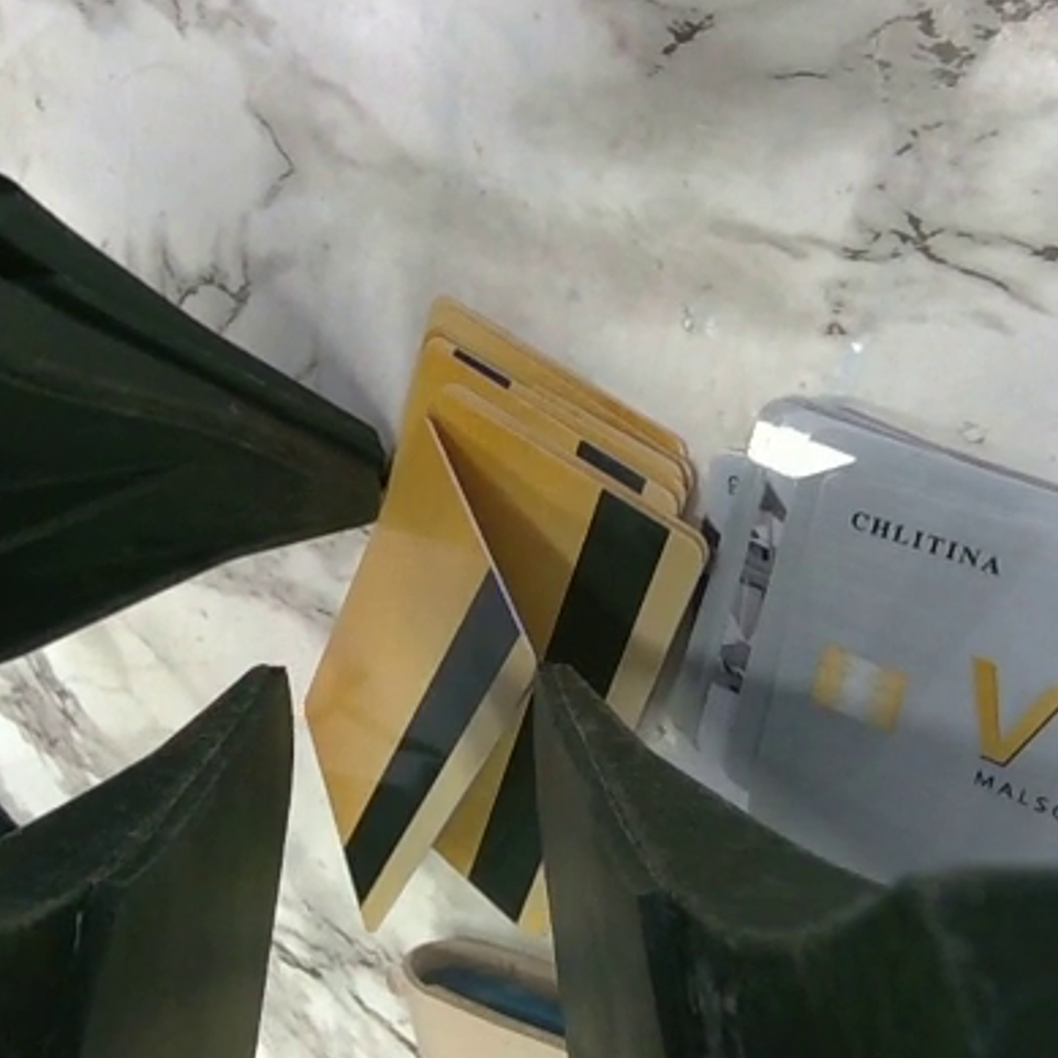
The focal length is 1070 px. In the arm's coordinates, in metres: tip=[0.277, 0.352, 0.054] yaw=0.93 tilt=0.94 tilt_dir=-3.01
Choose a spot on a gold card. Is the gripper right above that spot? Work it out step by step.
Gold card: at (425, 675)
Going straight down, the gripper lands at: (514, 646)
Gap right in the image ≈ -0.019 m
Gap up in the image ≈ -0.009 m
Image right, in the arm's axes = (cos(yaw), sin(yaw)) = (cos(0.93), sin(0.93)) = (0.598, 0.802)
Image up, in the arm's axes = (-sin(yaw), cos(yaw)) = (-0.802, 0.598)
Move = gap right × image right + gap up × image up = -0.019 × (0.598, 0.802) + (-0.009) × (-0.802, 0.598) = (-0.004, -0.021) m
Goal = tip + move = (0.277, 0.352) + (-0.004, -0.021) = (0.273, 0.331) m
Length of the move = √((-0.004)² + (-0.021)²) = 0.021 m
Lined up (within 0.02 m)? 0.021 ≥ 0.02, so no
